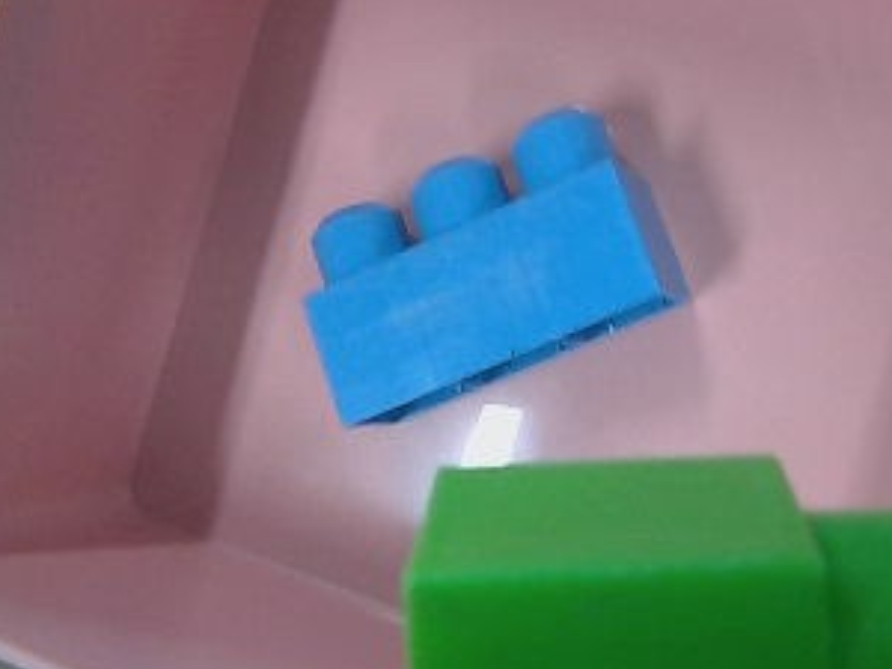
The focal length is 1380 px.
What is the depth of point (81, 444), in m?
0.386
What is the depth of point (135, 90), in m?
0.365
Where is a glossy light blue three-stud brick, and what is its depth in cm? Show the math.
Location: (506, 278)
Endpoints: (314, 331), (649, 193)
Apparent size = sqrt((649 - 314)^2 + (331 - 193)^2) = 362 px
Actual size: about 9.2 cm
Depth = focal length * actual size / apparent size = 1380 * 9.2 / 362 = 35.1 cm
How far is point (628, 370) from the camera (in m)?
0.367
